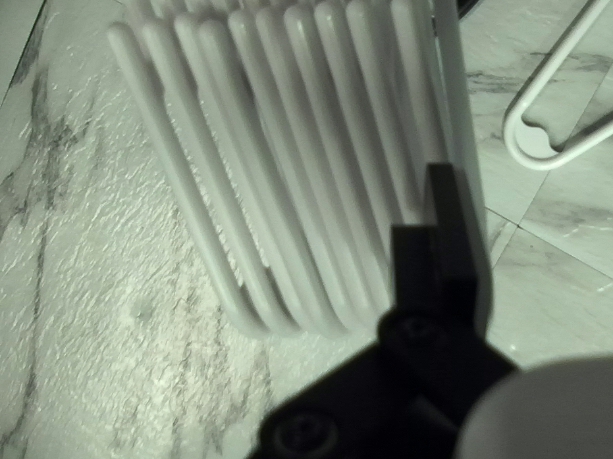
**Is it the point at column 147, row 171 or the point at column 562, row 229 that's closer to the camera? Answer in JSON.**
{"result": "point at column 562, row 229"}

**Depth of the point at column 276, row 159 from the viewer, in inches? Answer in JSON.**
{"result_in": 6.8}

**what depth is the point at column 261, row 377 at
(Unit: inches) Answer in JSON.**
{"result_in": 16.2}

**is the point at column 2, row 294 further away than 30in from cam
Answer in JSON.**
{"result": false}

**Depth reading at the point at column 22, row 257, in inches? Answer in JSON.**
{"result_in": 18.1}

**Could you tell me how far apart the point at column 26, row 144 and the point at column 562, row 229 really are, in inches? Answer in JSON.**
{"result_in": 12.5}

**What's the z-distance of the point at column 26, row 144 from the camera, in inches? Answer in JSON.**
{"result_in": 17.8}

